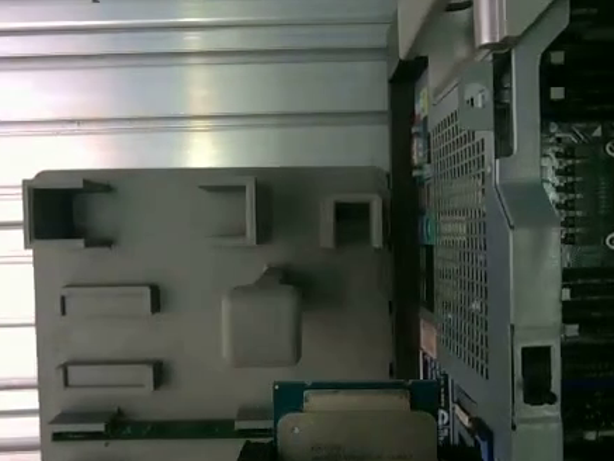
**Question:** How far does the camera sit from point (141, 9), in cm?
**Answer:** About 34.6 cm from the camera.

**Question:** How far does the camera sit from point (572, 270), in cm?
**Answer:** About 33.1 cm from the camera.

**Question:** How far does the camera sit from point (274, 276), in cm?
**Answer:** About 31.3 cm from the camera.

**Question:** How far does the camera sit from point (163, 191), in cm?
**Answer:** About 34.0 cm from the camera.

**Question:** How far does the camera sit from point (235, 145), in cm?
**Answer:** About 34.5 cm from the camera.

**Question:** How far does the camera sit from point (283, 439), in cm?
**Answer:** About 14.1 cm from the camera.

